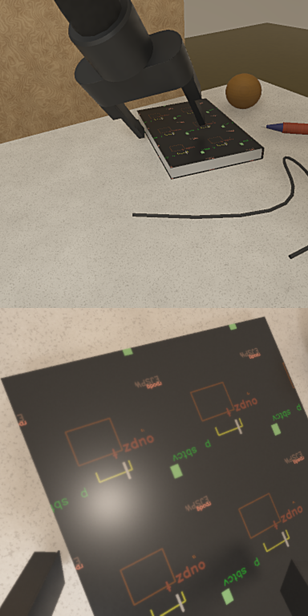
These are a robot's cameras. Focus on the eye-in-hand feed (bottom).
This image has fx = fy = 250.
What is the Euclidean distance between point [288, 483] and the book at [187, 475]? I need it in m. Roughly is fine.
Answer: 0.06 meters.
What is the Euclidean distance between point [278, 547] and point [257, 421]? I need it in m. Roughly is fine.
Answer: 0.07 meters.
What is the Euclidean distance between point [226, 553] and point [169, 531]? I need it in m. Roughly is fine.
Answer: 0.03 meters.
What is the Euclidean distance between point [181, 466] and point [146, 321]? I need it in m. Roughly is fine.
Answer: 0.09 meters.
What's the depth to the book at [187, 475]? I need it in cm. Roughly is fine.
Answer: 12 centimeters.
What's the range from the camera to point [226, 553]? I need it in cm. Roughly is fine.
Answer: 12 centimeters.
